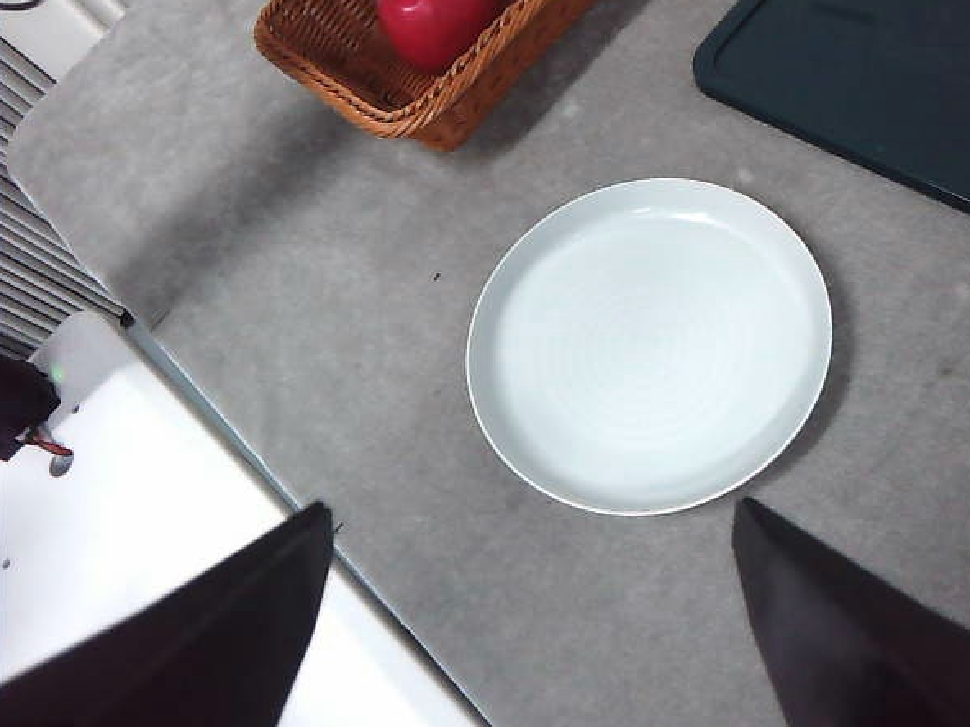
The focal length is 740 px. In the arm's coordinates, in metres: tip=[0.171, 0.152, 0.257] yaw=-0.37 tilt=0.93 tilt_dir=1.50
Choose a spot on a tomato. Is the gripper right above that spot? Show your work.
Tomato: pixel (435, 5)
Spot straight below the gripper: (728, 665)
Gap right in the picture ≈ -0.120 m
Gap up in the picture ≈ 0.362 m
Picture right, in the arm's axes = (cos(yaw), sin(yaw)) = (cos(-0.37), sin(-0.37)) = (0.932, -0.362)
Picture up, in the arm's axes = (-sin(yaw), cos(yaw)) = (0.362, 0.932)
Move = gap right × picture right + gap up × picture up = -0.120 × (0.932, -0.362) + 0.362 × (0.362, 0.932) = (0.019, 0.381) m
Goal = tip + move = (0.171, 0.152) + (0.019, 0.381) = (0.190, 0.533) m
Length of the move = √(0.019² + 0.381²) = 0.381 m
Lined up (within 0.02 m)? 0.381 ≥ 0.02, so no
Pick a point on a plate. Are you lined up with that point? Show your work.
Plate: pixel (651, 344)
Spot straight below the gripper: (728, 665)
Gap right in the picture ≈ -0.019 m
Gap up in the picture ≈ 0.152 m
Picture right, in the arm's axes = (cos(yaw), sin(yaw)) = (cos(-0.37), sin(-0.37)) = (0.932, -0.362)
Picture up, in the arm's axes = (-sin(yaw), cos(yaw)) = (0.362, 0.932)
Move = gap right × picture right + gap up × picture up = -0.019 × (0.932, -0.362) + 0.152 × (0.362, 0.932) = (0.037, 0.149) m
Goal = tip + move = (0.171, 0.152) + (0.037, 0.149) = (0.208, 0.301) m
Length of the move = √(0.037² + 0.149²) = 0.154 m
Lined up (within 0.02 m)? 0.154 ≥ 0.02, so no
